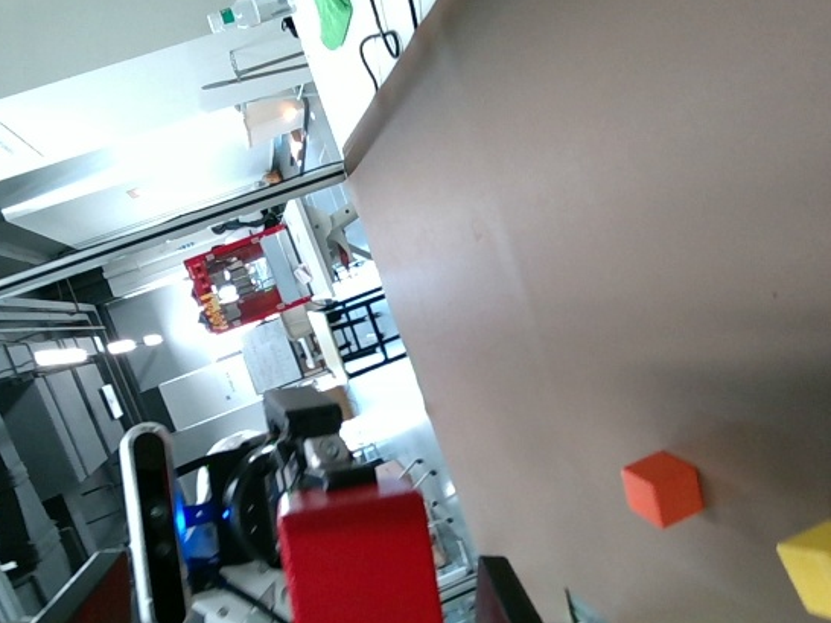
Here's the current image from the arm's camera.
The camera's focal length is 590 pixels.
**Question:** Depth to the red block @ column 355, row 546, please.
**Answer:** 22.6 cm

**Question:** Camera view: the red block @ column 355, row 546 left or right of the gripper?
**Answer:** Right

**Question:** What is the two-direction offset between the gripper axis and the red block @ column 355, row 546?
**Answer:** Right by 1.4 cm, then down by 2.1 cm

